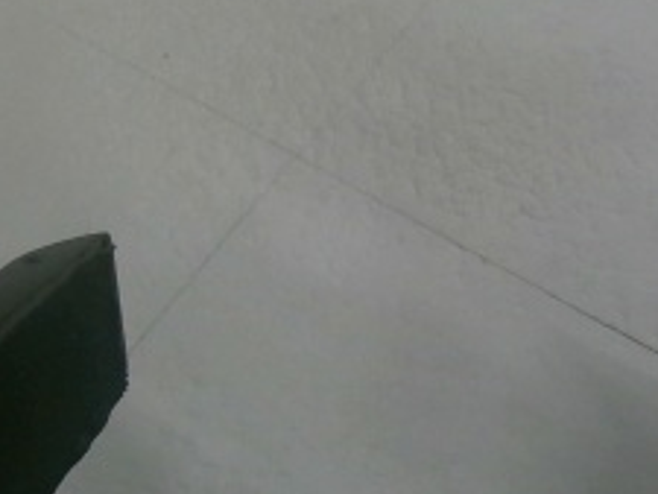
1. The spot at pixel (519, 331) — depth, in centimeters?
13.3 cm.
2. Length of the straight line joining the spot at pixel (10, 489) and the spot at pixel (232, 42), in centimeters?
14.5 cm.
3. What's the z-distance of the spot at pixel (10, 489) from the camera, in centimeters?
6.8 cm.
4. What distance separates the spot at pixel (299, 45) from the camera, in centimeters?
18.1 cm.
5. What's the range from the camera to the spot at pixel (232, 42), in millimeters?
186 mm.
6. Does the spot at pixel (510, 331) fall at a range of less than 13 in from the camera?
Yes.
